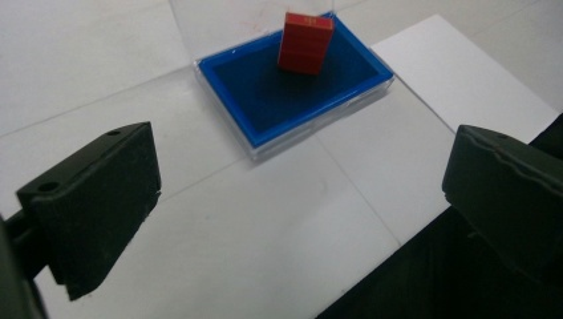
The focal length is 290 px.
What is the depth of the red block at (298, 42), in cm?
19.7
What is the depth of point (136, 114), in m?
0.206
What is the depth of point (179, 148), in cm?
19.9
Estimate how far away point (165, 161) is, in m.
0.193
